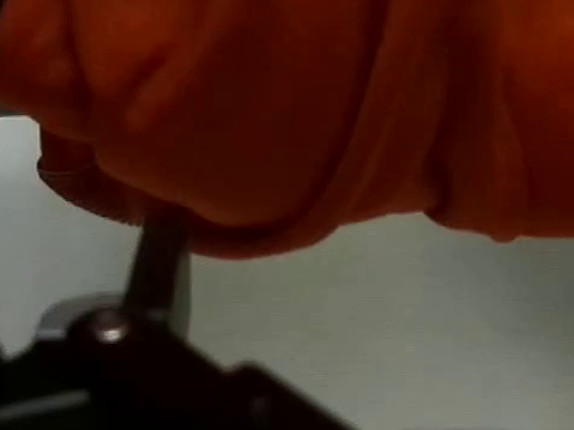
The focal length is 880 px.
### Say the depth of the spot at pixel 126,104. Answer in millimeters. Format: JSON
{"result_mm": 222}

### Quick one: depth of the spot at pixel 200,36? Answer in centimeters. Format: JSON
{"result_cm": 21.9}

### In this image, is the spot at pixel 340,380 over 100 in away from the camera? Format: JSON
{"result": false}

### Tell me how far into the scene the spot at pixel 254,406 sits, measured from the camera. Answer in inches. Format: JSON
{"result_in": 3.7}

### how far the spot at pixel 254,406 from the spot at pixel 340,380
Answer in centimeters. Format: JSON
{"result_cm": 100.5}

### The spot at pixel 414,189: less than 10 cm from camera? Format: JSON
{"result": false}

